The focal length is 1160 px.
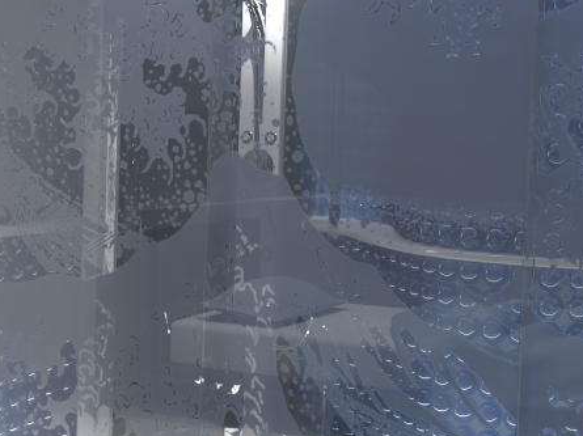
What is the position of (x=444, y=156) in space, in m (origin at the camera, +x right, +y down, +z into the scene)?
(0.47, -0.19, 3.51)

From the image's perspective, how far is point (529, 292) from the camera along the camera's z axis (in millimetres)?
3396

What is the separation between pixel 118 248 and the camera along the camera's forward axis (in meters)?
4.03

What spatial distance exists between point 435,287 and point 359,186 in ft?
1.30

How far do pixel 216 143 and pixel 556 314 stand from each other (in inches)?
48.6

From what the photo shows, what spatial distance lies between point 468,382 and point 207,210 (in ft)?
3.35

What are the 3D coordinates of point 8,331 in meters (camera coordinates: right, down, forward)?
(-0.99, 0.40, 4.23)

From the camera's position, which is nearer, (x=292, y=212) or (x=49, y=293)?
(x=292, y=212)

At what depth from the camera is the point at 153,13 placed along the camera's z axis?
392 centimetres

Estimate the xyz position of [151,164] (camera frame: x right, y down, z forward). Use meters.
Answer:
(-0.47, -0.18, 3.95)

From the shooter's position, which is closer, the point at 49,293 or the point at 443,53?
the point at 443,53

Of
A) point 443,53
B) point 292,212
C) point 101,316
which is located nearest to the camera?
point 443,53

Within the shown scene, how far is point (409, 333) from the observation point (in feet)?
11.8

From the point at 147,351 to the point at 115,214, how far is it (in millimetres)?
477

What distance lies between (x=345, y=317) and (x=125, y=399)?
88 centimetres

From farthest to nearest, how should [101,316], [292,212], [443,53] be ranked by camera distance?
[101,316]
[292,212]
[443,53]

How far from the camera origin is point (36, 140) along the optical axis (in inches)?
163

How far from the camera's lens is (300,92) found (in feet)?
12.1

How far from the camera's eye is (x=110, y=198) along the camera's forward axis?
159 inches

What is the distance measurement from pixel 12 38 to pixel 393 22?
1.42 metres

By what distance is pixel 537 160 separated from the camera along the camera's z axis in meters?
3.36

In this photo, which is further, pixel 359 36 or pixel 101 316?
pixel 101 316

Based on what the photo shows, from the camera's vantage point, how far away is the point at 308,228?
146 inches
